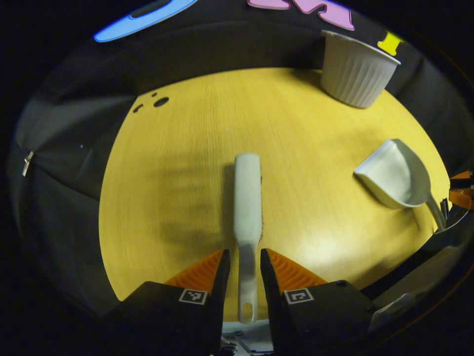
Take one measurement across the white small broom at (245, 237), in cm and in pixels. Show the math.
Real span ~ 2.8 cm
Edges: (234, 237), (260, 237)
Span in the image = 260 - 234 = 26 px
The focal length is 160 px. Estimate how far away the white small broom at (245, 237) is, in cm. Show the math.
Distance = focal length * real span / span in the image = 160 * 2.8 / 26 = 17.2 cm
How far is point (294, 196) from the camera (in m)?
0.23
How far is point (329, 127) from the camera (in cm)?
28.3
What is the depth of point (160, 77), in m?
0.34
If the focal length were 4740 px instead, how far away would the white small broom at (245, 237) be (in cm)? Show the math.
Distance = focal length * real span / span in the image = 4740 * 2.8 / 26 = 510.5 cm
